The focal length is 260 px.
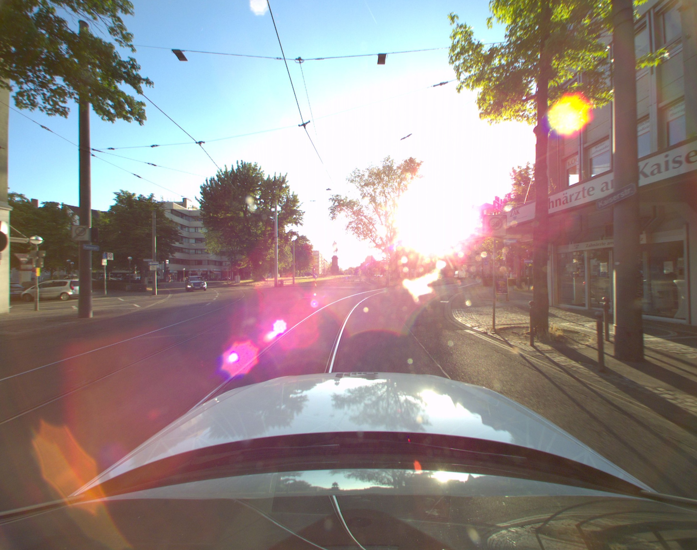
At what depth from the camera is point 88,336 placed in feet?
23.7

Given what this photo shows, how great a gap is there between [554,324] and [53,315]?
18.5 meters

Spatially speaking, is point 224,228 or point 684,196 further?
point 224,228

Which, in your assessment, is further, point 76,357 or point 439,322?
point 439,322

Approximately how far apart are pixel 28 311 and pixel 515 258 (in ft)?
109

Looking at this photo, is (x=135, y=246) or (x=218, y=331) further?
(x=135, y=246)

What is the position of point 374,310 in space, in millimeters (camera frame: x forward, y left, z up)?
(11236, -898, -1583)

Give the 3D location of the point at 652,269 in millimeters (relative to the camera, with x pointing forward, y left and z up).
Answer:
(11861, -13610, 169)

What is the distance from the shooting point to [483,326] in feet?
24.6

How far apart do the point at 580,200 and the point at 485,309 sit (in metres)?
5.06

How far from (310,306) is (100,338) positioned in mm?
7502

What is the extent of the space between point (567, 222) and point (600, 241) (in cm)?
226

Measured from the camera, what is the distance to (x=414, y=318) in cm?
915

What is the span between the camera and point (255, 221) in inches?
1729

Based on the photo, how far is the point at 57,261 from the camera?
21763mm

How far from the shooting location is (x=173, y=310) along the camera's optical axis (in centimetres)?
1242

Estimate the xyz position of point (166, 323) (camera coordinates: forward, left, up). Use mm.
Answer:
(8621, 6164, -1625)

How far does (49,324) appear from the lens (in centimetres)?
898

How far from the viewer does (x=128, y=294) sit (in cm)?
2427

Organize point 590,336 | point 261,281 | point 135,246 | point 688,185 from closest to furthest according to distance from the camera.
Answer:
point 590,336 → point 688,185 → point 135,246 → point 261,281

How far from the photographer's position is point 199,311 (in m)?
11.5

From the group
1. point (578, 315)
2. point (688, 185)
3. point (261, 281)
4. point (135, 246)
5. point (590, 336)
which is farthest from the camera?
point (261, 281)

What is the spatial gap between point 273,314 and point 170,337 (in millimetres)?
3881
